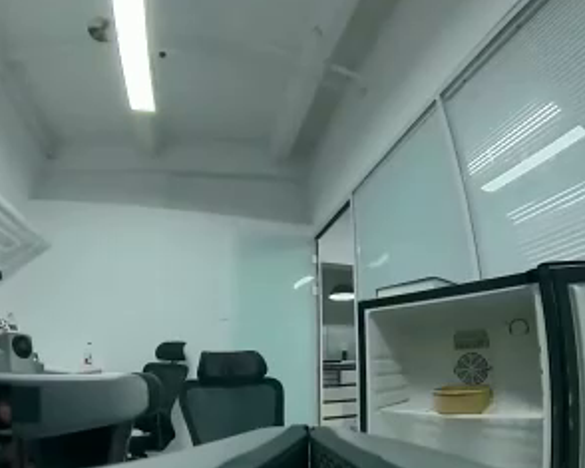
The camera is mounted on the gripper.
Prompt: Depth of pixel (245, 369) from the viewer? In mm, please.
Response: 1377mm.

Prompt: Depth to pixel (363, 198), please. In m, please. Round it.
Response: 2.26m.

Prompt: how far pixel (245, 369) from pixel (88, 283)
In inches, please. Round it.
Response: 82in.

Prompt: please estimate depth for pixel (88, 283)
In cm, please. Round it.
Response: 254cm.

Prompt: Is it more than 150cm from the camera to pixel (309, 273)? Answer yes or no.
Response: Yes.

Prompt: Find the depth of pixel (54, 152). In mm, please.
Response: 3024mm.

